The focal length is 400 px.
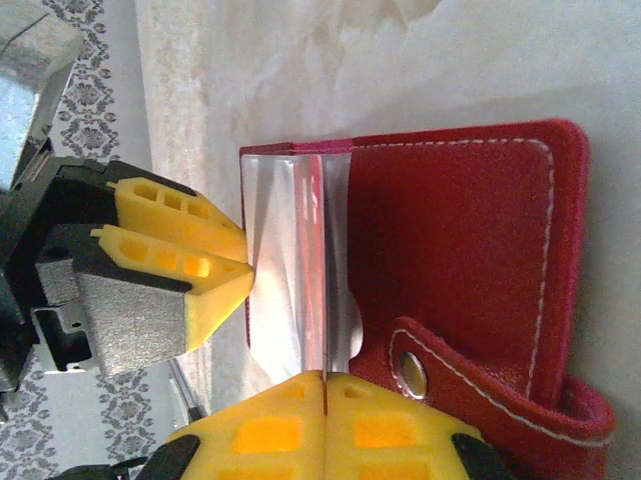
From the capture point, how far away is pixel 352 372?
0.115 m

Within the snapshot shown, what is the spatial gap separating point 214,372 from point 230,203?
6.55 inches

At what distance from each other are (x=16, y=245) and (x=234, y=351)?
0.543ft

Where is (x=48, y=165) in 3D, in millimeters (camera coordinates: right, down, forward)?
(-107, -31, 154)

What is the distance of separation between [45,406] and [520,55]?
0.707 metres

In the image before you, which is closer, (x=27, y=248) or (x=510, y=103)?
(x=510, y=103)

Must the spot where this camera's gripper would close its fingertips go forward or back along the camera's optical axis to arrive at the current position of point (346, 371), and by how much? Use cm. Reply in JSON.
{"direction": "forward", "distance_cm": 2.6}

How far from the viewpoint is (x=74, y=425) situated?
58.1 centimetres

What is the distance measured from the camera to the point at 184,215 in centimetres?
17.1

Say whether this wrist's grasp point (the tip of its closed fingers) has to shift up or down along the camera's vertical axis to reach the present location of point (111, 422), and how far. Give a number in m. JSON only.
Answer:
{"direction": "down", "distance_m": 0.241}

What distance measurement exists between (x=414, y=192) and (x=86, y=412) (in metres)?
0.679

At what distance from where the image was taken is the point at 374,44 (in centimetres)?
10.3

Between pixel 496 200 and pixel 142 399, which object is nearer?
pixel 496 200

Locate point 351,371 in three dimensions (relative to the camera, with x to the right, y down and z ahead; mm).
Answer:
(9, 38, 116)

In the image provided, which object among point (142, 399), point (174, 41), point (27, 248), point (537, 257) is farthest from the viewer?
point (142, 399)

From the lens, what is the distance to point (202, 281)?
149mm

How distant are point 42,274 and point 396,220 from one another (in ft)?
0.368

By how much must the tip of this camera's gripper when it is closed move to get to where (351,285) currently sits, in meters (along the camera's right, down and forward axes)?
(0.008, -0.024, 0.019)

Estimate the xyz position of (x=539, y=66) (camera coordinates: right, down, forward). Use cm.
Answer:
(3.7, -3.0, 6.6)

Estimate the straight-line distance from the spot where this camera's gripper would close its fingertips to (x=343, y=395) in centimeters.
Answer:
1.6

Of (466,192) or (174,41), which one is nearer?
(466,192)

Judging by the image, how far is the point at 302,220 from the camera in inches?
4.89

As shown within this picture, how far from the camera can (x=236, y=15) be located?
0.617ft

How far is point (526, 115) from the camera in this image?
0.227ft

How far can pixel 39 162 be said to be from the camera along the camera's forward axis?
157 mm

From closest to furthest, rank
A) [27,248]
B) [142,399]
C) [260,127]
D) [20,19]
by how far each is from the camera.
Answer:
[20,19] < [27,248] < [260,127] < [142,399]

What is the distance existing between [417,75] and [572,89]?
37 mm
